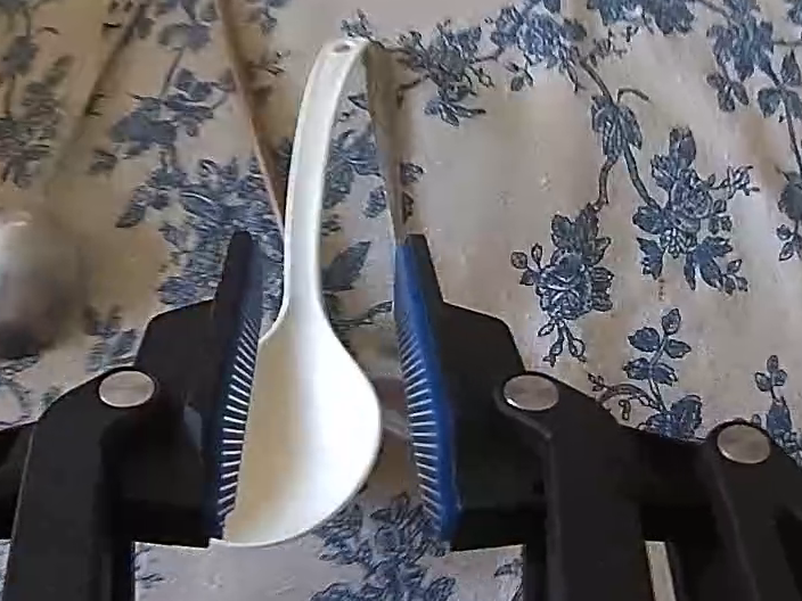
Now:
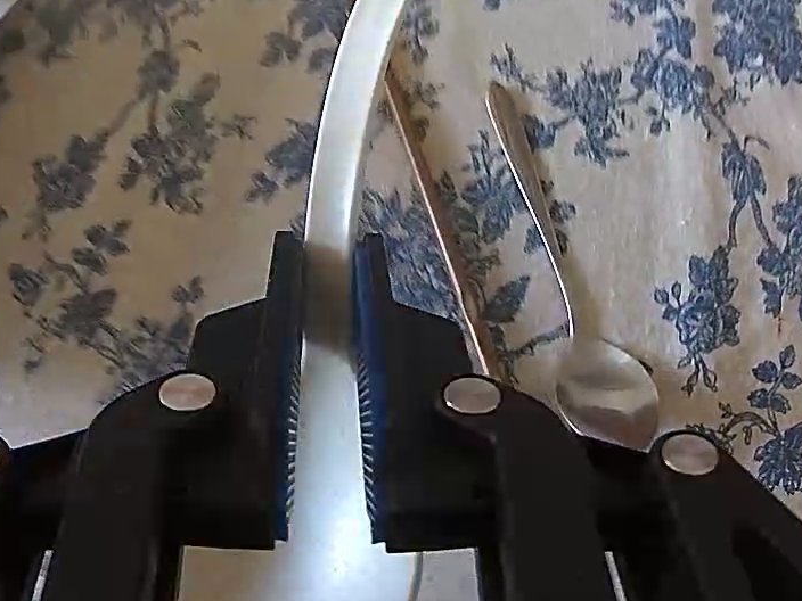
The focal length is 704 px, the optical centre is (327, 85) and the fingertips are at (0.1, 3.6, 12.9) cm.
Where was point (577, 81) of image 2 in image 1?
[431, 41]
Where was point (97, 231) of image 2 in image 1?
out of view
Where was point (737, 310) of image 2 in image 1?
[609, 272]
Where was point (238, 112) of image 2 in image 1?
[88, 90]
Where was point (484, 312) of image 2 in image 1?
[322, 280]
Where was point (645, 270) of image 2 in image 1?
[500, 232]
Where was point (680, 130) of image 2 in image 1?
[545, 85]
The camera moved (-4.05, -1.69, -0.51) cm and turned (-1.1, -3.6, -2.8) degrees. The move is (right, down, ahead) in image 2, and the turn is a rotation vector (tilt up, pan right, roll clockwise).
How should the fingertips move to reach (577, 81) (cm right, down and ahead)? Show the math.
In image 1: (431, 41)
Lens distortion: too large to triangulate
Depth ≈ 25.7 cm
Right of the camera ≈ 9.5 cm
Down from the camera ≈ -0.2 cm
Offset = (right, down, depth) - fingertips = (9.5, -0.2, 25.7) - (0.1, 3.6, 12.9) = (9.4, -3.8, 12.8) cm
Would the fingertips close on that exact spot? no
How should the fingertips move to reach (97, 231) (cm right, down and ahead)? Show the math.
In image 1: out of view, so can't triangulate
Depth ≈ 23.7 cm
Right of the camera ≈ -8.2 cm
Down from the camera ≈ 5.2 cm
Offset = (right, down, depth) - fingertips = (-8.2, 5.2, 23.7) - (0.1, 3.6, 12.9) = (-8.3, 1.6, 10.8) cm
Would the fingertips close on that exact spot? no
